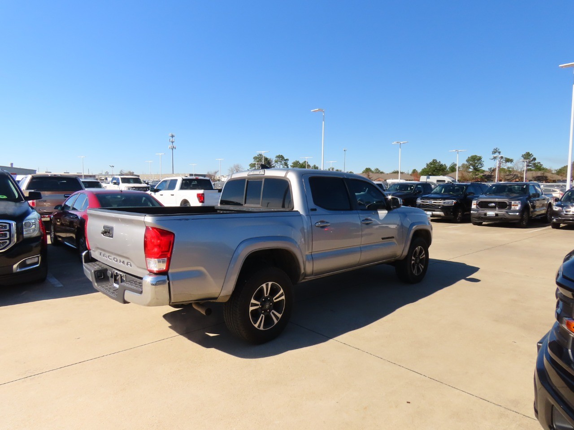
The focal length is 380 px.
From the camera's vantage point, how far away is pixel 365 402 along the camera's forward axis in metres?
3.00

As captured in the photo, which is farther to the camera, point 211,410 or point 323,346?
point 323,346

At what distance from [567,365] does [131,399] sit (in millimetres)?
2979

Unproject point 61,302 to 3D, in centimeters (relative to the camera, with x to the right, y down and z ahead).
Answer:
(-318, 124, 532)

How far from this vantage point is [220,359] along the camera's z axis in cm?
370

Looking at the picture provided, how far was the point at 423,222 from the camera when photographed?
21.2 ft

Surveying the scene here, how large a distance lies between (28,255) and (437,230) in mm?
12635

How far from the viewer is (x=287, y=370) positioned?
348 centimetres

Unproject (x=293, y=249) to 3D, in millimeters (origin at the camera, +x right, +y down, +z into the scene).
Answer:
(67, 387, 4207)

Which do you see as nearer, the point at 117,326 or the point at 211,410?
the point at 211,410

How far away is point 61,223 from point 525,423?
356 inches

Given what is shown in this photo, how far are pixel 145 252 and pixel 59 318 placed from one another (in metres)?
2.36

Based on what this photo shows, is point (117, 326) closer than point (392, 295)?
Yes

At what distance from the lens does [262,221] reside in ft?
12.9

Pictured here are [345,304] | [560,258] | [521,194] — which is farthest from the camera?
[521,194]

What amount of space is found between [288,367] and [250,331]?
547 millimetres

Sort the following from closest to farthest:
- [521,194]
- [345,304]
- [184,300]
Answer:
[184,300], [345,304], [521,194]

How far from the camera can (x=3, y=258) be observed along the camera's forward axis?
5367 mm

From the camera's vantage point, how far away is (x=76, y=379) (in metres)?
3.31

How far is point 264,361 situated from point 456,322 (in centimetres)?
255

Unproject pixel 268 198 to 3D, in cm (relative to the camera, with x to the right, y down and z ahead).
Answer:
(-24, -22, 489)

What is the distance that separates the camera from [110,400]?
9.87 ft

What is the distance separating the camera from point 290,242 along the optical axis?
13.6ft
